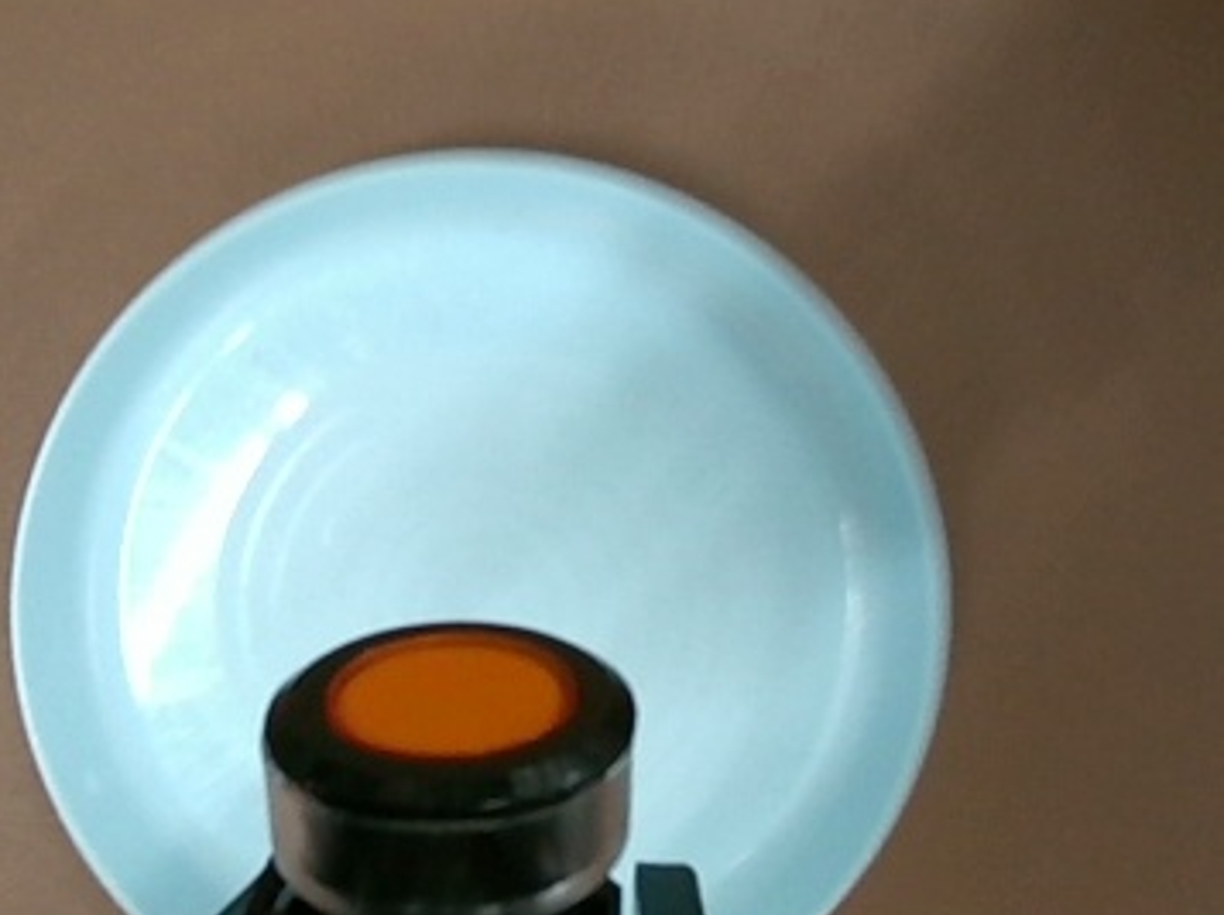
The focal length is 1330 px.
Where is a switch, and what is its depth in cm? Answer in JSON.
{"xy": [444, 752], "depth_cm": 12.5}
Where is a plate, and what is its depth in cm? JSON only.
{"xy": [474, 361], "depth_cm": 26.6}
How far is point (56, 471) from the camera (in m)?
0.26
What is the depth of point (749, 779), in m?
0.28
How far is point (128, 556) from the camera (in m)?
0.27
